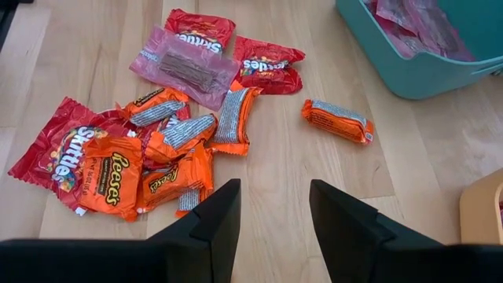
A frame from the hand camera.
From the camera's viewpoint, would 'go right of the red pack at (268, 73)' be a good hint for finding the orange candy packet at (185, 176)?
No.
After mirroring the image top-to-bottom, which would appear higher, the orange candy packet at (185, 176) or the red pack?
The orange candy packet.
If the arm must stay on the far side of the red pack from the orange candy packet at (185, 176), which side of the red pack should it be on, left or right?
Right.
